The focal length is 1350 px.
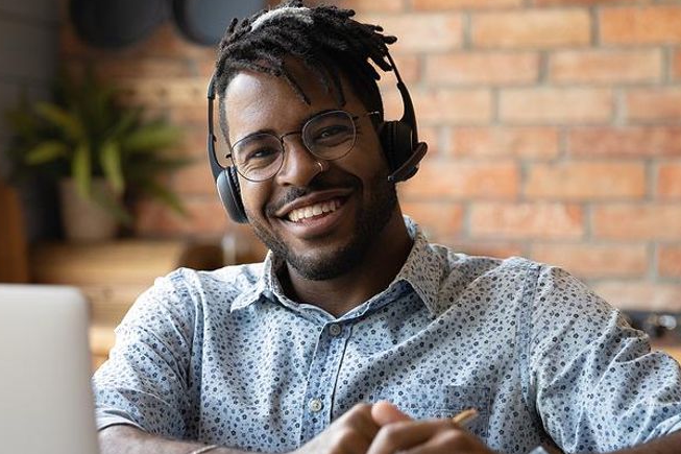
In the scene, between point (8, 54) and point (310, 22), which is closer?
point (310, 22)

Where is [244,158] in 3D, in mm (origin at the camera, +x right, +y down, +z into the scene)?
(-134, -96, 1890)

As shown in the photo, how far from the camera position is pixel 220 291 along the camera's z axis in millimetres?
1950

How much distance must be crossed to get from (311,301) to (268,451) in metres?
0.23

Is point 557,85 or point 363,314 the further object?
point 557,85

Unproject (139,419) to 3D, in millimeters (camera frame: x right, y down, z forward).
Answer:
(-256, 244, 1704)

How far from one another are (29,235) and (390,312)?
1889 mm

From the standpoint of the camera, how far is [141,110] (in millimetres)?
3533

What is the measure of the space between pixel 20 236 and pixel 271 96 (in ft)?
5.59

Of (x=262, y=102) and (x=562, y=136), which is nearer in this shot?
(x=262, y=102)

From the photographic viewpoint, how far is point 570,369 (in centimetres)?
171

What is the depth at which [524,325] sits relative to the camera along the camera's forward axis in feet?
5.86

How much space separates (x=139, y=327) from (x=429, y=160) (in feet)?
5.36

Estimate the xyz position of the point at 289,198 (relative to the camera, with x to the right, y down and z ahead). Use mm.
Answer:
(-70, -39, 1856)

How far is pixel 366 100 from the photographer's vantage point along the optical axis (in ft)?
6.25

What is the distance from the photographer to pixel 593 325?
173 cm

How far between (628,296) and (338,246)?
1.61 metres

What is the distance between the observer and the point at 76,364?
3.44 feet

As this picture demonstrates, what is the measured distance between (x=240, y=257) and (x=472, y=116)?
2.25 ft

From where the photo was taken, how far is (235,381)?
1.85m

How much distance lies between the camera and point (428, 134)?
134 inches
